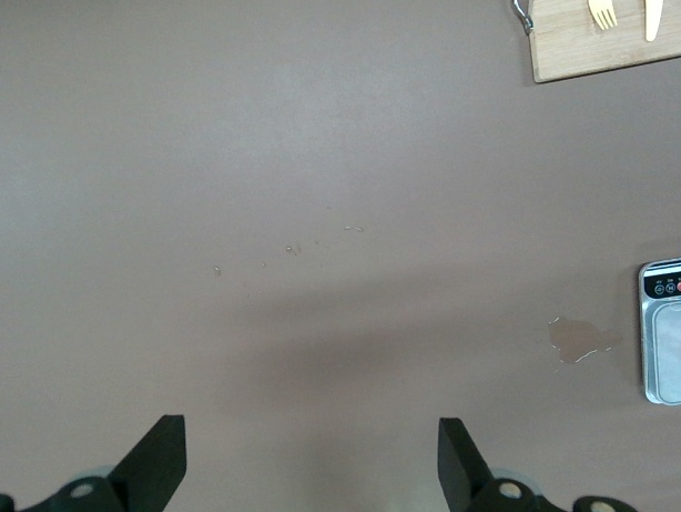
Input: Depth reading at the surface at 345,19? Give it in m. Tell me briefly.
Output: The surface at 345,19 lies at roughly 0.53 m from the camera.
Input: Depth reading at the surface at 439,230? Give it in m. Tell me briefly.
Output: The surface at 439,230 lies at roughly 0.57 m from the camera.
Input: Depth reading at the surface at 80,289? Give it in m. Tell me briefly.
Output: The surface at 80,289 lies at roughly 0.59 m from the camera.
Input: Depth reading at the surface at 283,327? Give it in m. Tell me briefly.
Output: The surface at 283,327 lies at roughly 0.60 m from the camera.
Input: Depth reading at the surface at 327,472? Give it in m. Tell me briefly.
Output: The surface at 327,472 lies at roughly 0.63 m from the camera.
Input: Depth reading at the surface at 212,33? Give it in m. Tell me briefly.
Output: The surface at 212,33 lies at roughly 0.54 m from the camera.
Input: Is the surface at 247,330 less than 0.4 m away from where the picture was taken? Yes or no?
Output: No
